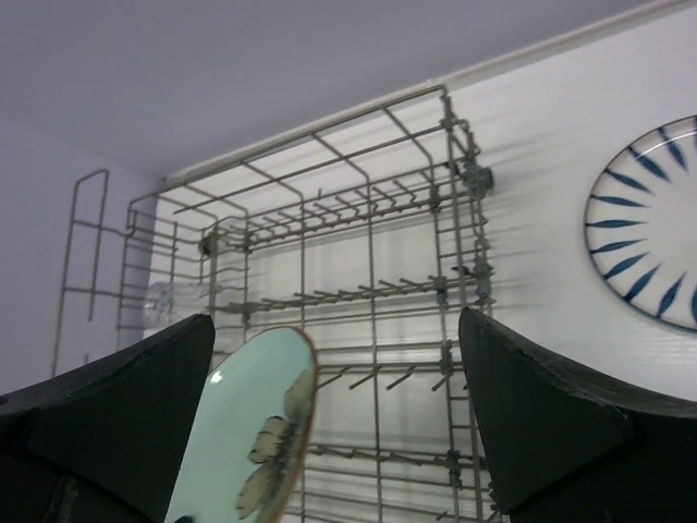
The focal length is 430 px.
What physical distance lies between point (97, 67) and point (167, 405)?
0.615m

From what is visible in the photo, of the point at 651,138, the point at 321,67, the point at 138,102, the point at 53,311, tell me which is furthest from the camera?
the point at 53,311

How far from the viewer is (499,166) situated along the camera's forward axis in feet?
1.669

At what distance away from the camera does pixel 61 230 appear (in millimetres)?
740

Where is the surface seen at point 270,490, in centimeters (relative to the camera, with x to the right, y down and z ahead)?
(-3.8, 10.8, 20.4)

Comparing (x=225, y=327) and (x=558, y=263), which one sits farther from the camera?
(x=225, y=327)

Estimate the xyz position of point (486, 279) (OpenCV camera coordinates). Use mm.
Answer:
(129, 14, 409)

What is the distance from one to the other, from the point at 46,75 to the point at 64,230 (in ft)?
0.885

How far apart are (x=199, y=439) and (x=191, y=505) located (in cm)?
4.2

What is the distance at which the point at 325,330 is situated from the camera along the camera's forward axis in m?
0.594

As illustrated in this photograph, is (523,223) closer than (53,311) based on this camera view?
Yes

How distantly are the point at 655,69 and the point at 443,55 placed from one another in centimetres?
23.1

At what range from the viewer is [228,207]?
75.9 cm

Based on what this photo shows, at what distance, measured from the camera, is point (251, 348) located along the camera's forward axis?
30.3 cm

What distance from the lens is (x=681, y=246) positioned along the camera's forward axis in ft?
1.280

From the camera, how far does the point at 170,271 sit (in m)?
0.782

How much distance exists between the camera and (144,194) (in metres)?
0.875

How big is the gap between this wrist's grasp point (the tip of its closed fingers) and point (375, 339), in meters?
0.403

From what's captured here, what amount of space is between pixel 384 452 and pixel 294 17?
514 mm

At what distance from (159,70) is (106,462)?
60.5 centimetres

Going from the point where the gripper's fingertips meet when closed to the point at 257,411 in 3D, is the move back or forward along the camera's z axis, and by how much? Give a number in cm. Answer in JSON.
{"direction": "forward", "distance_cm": 11.0}

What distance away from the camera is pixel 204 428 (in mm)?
284

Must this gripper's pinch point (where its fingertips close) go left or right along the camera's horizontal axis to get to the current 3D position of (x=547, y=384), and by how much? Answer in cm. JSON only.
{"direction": "right", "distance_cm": 4.4}

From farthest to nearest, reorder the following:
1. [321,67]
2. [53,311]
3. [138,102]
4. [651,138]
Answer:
[53,311]
[138,102]
[321,67]
[651,138]

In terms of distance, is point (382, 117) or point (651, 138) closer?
point (651, 138)

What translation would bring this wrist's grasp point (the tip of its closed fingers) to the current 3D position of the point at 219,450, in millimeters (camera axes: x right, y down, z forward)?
(-75, 94, 112)

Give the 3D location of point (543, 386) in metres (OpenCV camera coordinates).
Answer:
(0.038, 0.024, 0.085)
